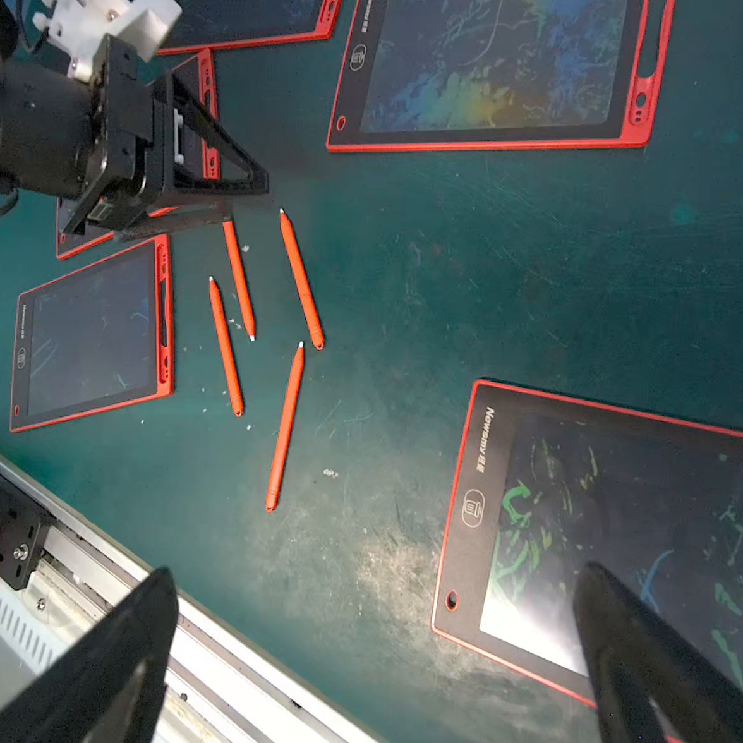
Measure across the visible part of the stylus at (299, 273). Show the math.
Physical span ≈ 11.8 cm
Endpoints: (281, 209), (320, 349)
Span in the image = √((320 − 281)² + (349 − 209)²) = 145 px
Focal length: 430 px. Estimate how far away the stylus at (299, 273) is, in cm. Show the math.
Distance from the camera = focal length × physical span / span in the image = 430 × 11.8 / 145 = 35.0 cm
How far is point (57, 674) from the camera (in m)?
0.07
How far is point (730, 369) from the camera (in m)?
0.22
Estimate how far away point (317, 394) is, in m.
0.32
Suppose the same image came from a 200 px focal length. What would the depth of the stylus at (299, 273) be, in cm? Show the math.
Distance from the camera = focal length × physical span / span in the image = 200 × 11.8 / 145 = 16.3 cm
